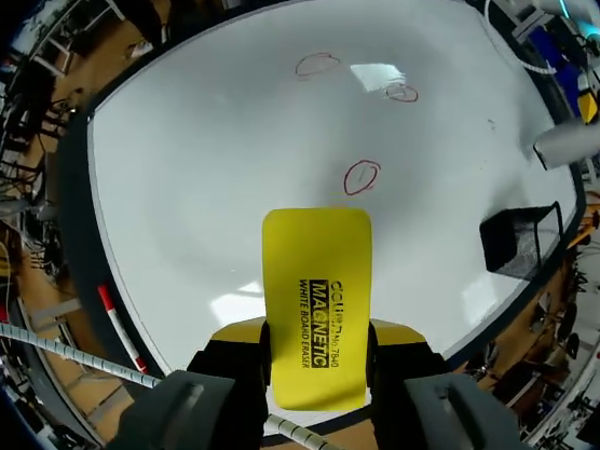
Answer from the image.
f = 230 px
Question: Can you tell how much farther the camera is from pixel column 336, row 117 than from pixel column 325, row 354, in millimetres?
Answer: 145

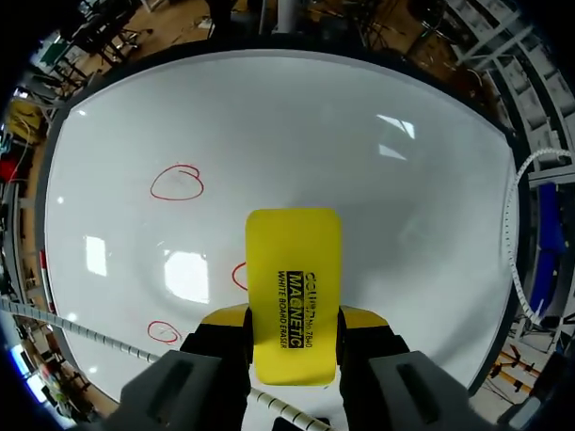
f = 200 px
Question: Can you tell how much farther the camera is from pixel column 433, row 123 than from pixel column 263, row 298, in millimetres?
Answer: 78

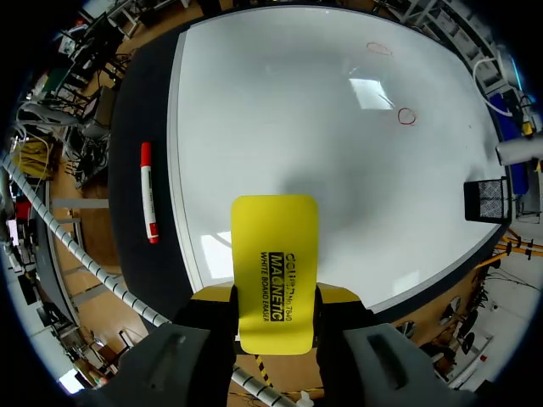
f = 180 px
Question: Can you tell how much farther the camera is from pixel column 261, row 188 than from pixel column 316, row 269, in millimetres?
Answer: 106

